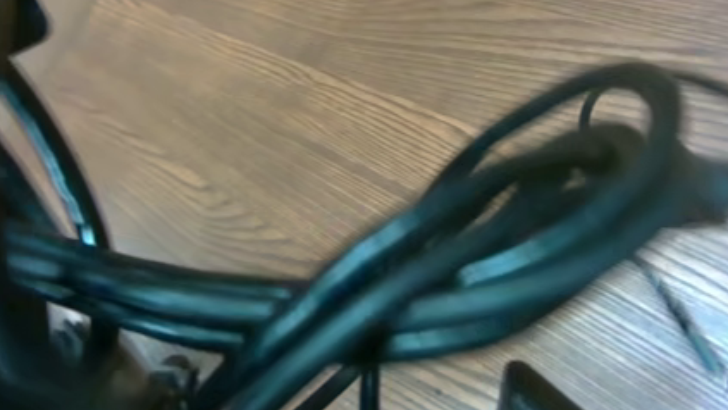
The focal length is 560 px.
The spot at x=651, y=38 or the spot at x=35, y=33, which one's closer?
spot at x=35, y=33
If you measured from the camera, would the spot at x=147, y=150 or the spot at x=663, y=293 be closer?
spot at x=663, y=293
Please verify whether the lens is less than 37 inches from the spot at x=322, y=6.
Yes.
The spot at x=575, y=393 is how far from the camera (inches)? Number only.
14.6
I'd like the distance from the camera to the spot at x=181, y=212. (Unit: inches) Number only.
23.8
